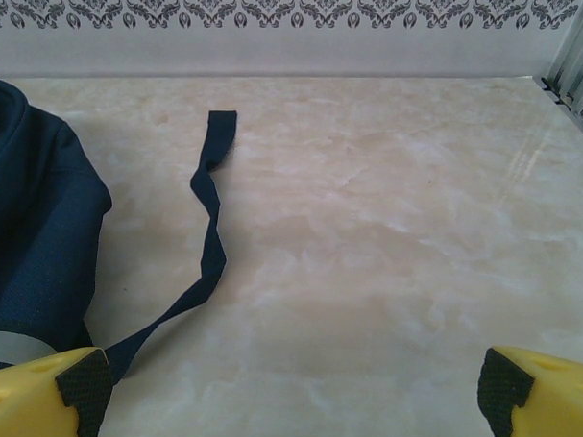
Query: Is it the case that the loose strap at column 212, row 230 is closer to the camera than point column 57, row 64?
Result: Yes
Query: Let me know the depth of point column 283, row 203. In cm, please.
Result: Approximately 26.4 cm
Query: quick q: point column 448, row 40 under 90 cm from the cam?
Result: Yes
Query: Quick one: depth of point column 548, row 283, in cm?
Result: Approximately 21.5 cm
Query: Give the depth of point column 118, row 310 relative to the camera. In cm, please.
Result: Approximately 20.5 cm
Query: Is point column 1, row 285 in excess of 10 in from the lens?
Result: No
